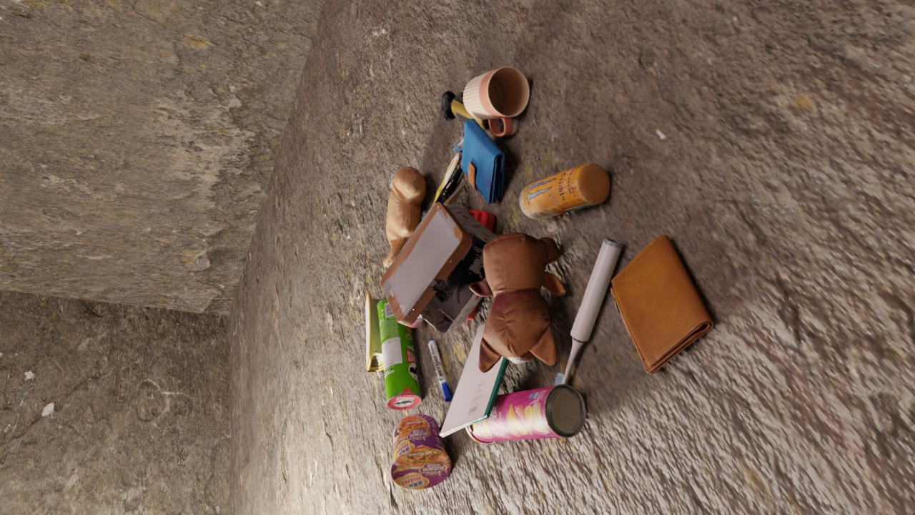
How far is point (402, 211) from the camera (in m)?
1.417
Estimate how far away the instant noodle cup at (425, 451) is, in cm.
118.7
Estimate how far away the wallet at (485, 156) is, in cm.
117.1
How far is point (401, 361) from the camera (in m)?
1.335
